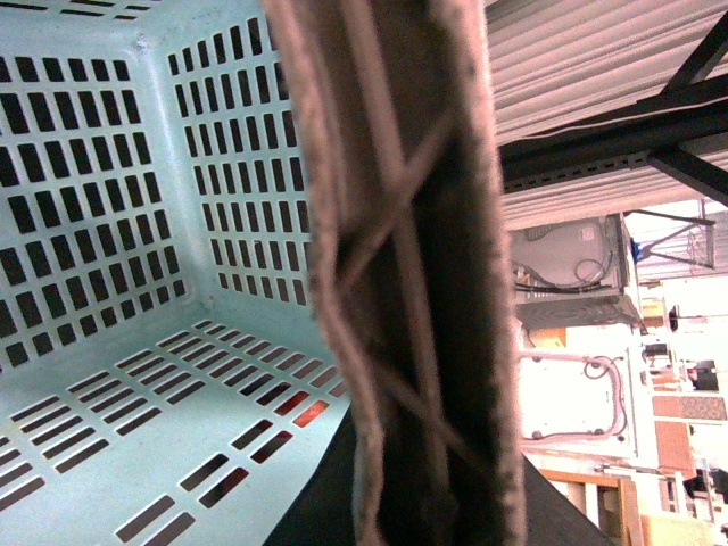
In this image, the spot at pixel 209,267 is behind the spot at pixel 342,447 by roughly 264 millimeters.
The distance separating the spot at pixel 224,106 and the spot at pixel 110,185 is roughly 90 millimeters.
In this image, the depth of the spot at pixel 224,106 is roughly 292 millimeters.
